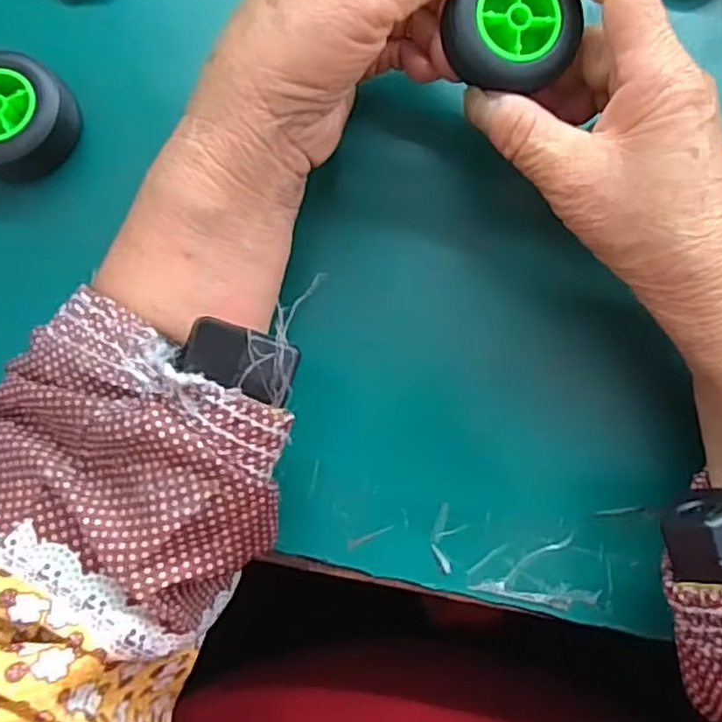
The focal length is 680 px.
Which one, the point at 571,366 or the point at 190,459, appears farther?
the point at 571,366

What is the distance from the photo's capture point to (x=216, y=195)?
21.6 centimetres

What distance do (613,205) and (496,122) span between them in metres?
0.05

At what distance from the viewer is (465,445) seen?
27.4cm

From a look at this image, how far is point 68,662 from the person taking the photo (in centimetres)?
19.6

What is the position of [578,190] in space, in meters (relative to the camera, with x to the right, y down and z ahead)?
(0.071, -0.056, 0.211)

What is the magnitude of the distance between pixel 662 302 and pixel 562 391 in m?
0.07

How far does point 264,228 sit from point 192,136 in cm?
3.9

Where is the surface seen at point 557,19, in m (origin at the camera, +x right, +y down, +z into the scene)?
(0.069, -0.120, 0.220)

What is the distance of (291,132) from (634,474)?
18.3 cm

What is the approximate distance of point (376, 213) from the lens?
0.919 feet

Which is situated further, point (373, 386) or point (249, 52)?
point (373, 386)

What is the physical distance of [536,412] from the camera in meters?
0.27

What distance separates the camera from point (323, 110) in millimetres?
221

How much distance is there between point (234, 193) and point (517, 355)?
0.13 m

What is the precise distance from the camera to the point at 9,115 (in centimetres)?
27.2

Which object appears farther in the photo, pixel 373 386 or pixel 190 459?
pixel 373 386

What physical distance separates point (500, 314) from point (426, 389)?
43 millimetres

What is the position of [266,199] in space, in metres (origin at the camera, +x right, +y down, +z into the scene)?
(-0.031, -0.056, 0.229)

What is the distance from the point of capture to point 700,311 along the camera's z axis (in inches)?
8.23

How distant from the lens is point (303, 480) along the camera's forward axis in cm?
27.2
